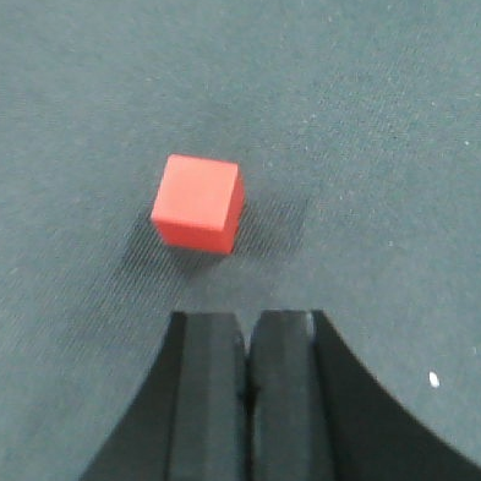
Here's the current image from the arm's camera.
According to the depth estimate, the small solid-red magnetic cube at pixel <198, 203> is 29 cm from the camera.
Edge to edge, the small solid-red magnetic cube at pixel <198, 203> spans 4 cm.
